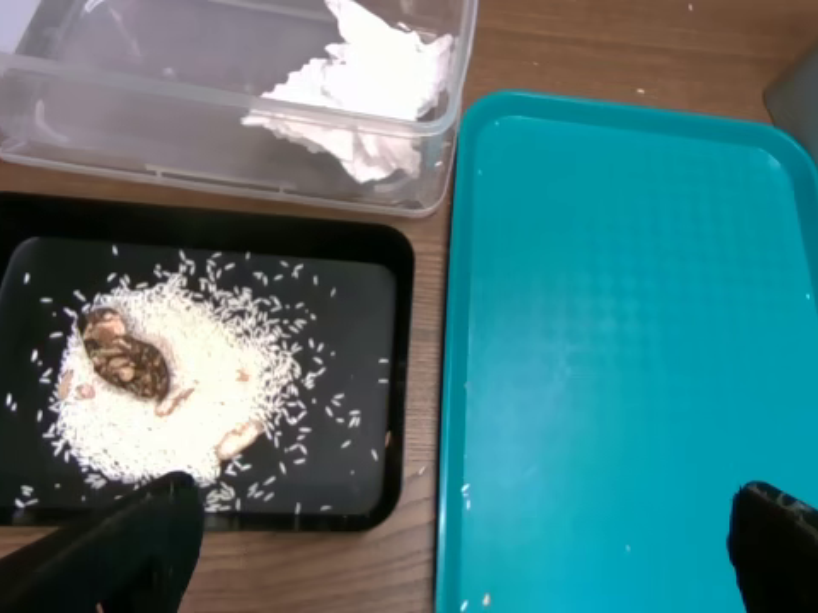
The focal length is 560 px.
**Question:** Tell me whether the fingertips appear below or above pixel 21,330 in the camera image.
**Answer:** below

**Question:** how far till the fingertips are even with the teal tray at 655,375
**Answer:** 256 mm

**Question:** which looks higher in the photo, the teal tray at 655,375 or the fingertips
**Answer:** the teal tray at 655,375

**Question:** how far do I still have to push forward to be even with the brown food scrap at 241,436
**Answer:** 191 mm

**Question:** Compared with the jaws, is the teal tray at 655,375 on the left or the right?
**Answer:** right

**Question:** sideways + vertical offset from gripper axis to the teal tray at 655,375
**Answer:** right: 131 mm and down: 140 mm

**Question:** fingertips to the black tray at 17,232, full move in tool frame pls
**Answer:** left: 285 mm, down: 37 mm and forward: 261 mm

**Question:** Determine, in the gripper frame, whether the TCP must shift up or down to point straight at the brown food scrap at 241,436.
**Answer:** down

